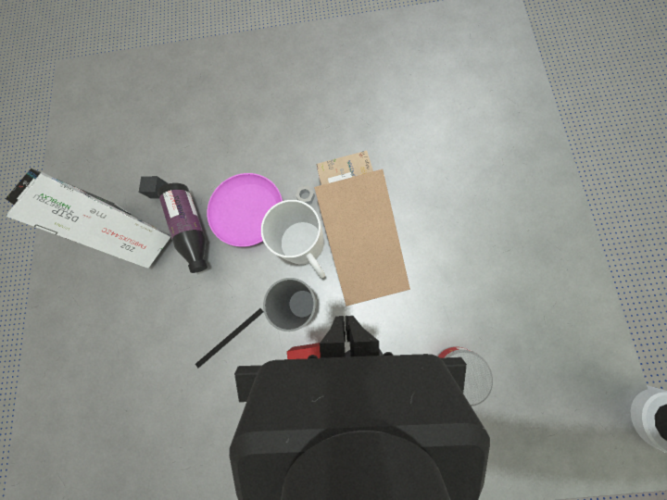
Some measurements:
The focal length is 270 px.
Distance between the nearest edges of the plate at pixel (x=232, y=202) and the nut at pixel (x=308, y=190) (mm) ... 27
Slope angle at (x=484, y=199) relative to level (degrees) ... 0
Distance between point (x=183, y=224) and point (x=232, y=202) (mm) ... 100
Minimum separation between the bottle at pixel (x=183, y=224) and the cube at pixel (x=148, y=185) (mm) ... 11
